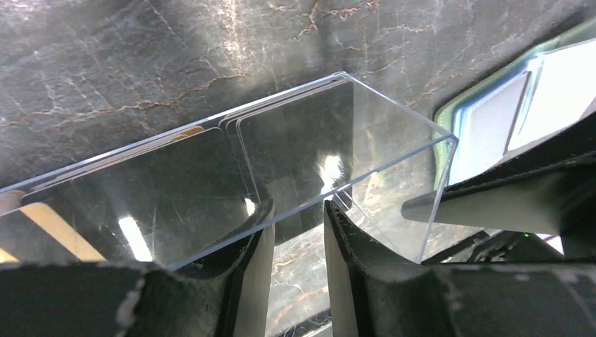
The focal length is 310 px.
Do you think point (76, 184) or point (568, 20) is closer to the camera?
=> point (76, 184)
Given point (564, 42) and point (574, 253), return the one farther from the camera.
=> point (564, 42)
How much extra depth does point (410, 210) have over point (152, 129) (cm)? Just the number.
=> 5.3
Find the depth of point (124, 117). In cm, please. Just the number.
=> 10.7
